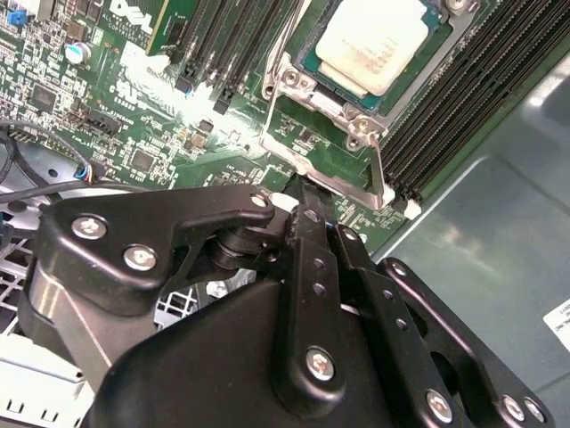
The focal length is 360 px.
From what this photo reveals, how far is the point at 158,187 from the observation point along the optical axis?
0.218 m

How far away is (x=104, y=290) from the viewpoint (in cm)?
6.4

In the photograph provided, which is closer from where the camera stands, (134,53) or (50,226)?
(50,226)

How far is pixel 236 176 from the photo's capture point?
214 millimetres

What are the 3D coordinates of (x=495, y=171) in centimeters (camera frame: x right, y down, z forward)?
(11.4, -2.2, 18.8)

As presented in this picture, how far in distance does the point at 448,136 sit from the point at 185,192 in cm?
15.9

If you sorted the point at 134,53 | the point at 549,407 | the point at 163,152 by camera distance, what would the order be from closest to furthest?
the point at 549,407, the point at 134,53, the point at 163,152

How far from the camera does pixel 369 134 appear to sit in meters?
0.195

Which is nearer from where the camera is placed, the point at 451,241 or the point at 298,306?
the point at 298,306

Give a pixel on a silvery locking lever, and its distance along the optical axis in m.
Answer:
[378, 169], 0.194 m

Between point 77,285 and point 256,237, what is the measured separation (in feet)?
0.177

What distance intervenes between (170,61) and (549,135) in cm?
18.6

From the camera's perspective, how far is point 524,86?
0.186m

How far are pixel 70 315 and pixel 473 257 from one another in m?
0.175

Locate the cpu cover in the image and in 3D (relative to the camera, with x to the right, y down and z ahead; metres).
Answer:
(331, 100), at (0.025, -0.059, 0.185)

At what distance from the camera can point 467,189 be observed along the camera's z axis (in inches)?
7.90

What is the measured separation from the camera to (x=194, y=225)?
8.9cm

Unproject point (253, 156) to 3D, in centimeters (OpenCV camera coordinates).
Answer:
(-1.7, -3.3, 20.7)

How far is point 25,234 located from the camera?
0.723 ft
